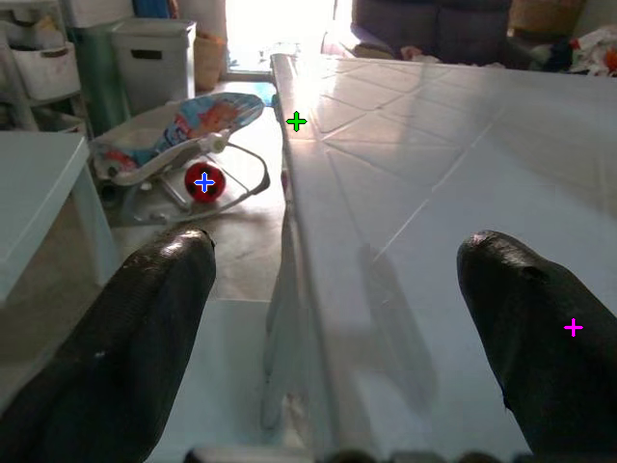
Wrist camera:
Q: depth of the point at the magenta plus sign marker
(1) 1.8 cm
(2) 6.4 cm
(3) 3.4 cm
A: 2
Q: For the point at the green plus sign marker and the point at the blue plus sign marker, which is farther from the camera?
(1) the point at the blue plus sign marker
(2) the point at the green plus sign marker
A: 1
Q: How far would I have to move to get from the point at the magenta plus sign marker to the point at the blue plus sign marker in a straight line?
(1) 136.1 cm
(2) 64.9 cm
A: 1
